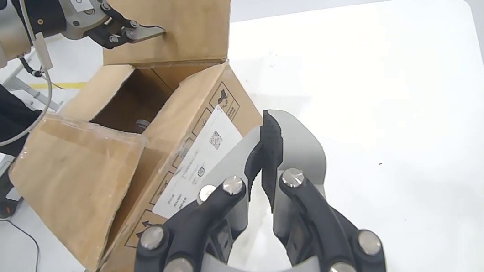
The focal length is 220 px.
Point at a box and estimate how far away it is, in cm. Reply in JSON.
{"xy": [94, 178], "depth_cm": 21.9}
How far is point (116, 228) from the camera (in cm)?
19.9
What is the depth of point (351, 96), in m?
0.359
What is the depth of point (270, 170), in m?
0.113
